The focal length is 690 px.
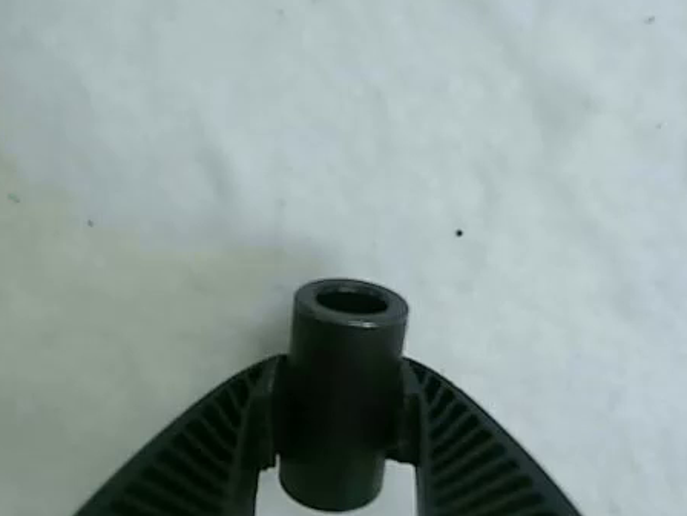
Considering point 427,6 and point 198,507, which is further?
point 427,6

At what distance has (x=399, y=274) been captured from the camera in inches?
5.08

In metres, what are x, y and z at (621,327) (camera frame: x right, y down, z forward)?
(0.053, 0.013, 0.129)

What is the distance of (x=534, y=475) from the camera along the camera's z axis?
0.311 ft

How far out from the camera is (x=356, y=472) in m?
0.120

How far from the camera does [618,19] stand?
12.2cm

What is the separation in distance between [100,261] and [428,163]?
0.063 metres

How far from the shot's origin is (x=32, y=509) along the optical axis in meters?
0.137

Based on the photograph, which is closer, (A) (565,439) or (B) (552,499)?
(B) (552,499)

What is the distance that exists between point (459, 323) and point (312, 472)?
0.039m

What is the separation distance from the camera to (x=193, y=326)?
13.1cm

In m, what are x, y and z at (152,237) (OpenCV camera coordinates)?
(-0.035, -0.004, 0.129)

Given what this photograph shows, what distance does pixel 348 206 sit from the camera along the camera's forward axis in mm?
128

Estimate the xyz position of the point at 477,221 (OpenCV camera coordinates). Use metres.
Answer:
(0.025, -0.007, 0.127)

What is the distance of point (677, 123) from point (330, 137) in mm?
62

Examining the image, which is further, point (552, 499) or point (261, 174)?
point (261, 174)

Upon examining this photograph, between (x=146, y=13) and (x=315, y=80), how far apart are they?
31 mm

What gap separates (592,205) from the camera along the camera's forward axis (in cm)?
12.6

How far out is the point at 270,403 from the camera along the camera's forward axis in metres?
0.116

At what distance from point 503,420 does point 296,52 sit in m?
0.078

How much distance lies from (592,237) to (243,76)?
7.0 cm
